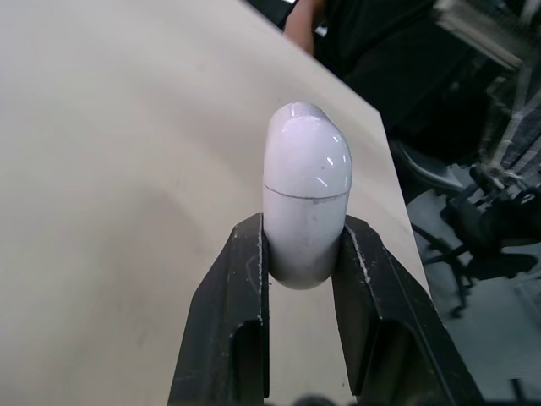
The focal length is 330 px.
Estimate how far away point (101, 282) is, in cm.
11.2
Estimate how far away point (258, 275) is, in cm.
6.6
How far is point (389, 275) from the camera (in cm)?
6.7
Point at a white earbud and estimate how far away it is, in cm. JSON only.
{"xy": [307, 167], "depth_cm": 7.0}
